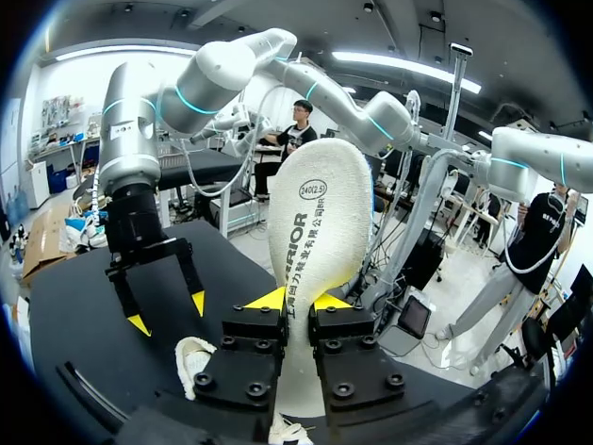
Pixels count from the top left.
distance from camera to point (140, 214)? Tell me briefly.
Roughly 0.18 metres.
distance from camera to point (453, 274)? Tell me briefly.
Roughly 1.97 metres.
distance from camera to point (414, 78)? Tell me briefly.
Roughly 2.79 metres.
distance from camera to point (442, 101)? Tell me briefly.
Roughly 2.90 metres.
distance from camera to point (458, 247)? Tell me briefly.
Roughly 2.73 metres.
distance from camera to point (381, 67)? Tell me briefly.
Roughly 2.92 metres.
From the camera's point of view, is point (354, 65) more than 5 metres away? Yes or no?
no
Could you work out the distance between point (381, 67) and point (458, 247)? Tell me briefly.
Estimated: 3.89 metres.
